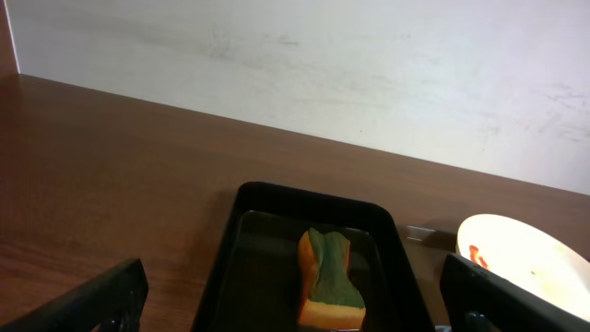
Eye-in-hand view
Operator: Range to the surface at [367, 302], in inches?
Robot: 11.6
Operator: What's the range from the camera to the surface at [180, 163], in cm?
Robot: 43.9
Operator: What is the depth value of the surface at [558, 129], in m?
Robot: 0.611
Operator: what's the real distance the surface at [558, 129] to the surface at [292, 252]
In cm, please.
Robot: 63.5
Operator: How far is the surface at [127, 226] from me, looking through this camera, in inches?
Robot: 12.3
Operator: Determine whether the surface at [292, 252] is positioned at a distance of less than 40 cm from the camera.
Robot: Yes
